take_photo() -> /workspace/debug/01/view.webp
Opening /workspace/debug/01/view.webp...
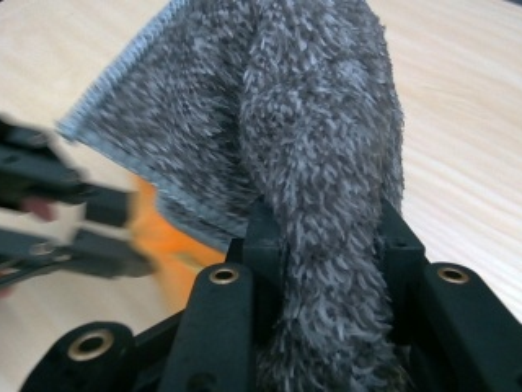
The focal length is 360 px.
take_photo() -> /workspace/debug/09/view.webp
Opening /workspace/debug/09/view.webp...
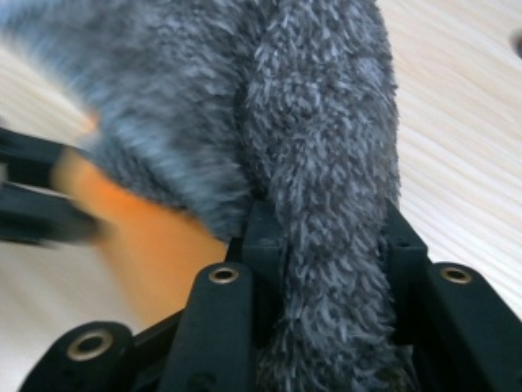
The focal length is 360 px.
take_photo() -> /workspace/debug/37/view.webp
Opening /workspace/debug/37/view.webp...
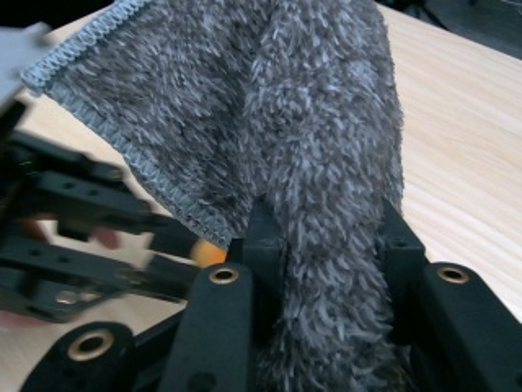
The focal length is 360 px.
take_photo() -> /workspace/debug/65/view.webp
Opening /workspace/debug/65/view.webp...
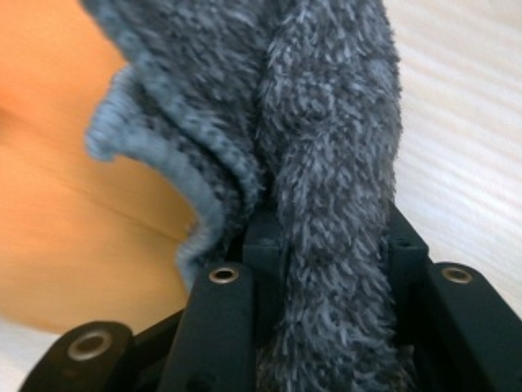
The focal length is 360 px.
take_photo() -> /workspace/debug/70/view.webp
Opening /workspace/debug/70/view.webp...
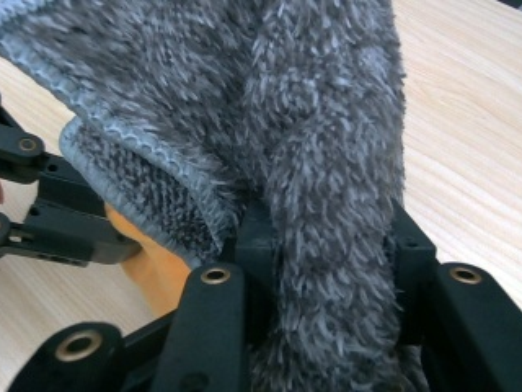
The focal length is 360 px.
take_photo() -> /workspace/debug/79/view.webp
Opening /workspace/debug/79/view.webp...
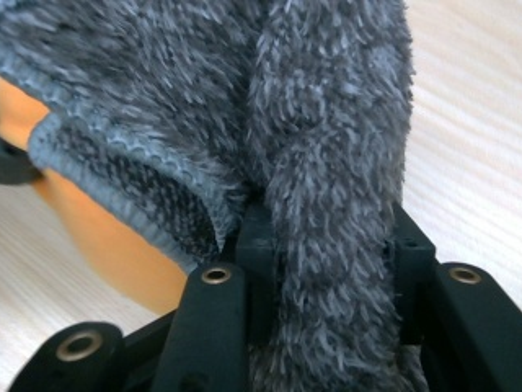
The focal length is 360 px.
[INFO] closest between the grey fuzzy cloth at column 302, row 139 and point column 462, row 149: the grey fuzzy cloth at column 302, row 139
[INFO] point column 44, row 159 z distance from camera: 9 centimetres
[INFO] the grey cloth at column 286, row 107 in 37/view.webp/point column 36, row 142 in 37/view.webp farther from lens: point column 36, row 142 in 37/view.webp
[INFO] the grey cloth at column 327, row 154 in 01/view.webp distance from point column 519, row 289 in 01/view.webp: 21 centimetres
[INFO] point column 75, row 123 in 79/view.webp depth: 8 centimetres
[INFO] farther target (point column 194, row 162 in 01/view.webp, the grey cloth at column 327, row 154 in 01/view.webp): point column 194, row 162 in 01/view.webp
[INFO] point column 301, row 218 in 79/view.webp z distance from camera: 8 centimetres
